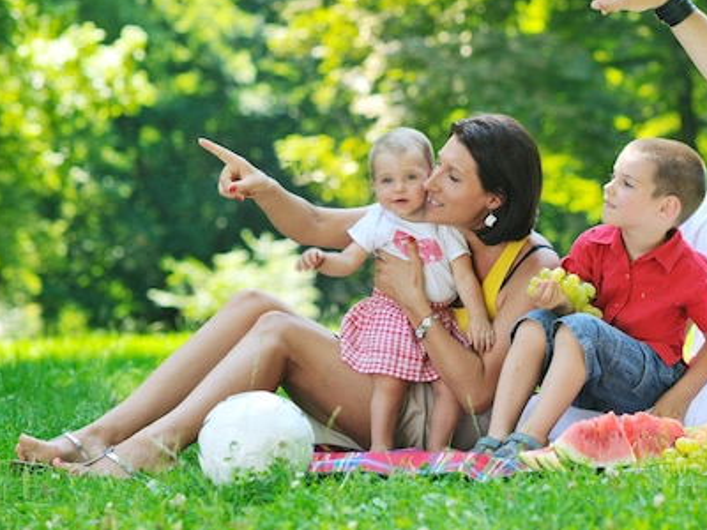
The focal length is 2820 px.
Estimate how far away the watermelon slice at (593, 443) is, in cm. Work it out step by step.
Endpoints: (551, 445), (631, 445)
True span ≈ 21.6 cm
Span in the image = 631 - 551 = 80 px
Depth = focal length × true span / span in the image = 2820 × 21.6 / 80 = 761.4 cm
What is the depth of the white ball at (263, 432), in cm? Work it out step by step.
Endpoints: (197, 440), (315, 440)
True span ≈ 32.0 cm
Span in the image = 315 - 197 = 118 px
Depth = focal length × true span / span in the image = 2820 × 32.0 / 118 = 764.7 cm
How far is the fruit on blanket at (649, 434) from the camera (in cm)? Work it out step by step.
Endpoints: (623, 433), (686, 433)
True span ≈ 17.1 cm
Span in the image = 686 - 623 = 63 px
Depth = focal length × true span / span in the image = 2820 × 17.1 / 63 = 765.4 cm
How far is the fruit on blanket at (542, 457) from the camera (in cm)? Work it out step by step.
Endpoints: (522, 465), (559, 457)
True span ≈ 10.2 cm
Span in the image = √((559 - 522)² + (465 - 457)²) = 38 px
Depth = focal length × true span / span in the image = 2820 × 10.2 / 38 = 756.9 cm
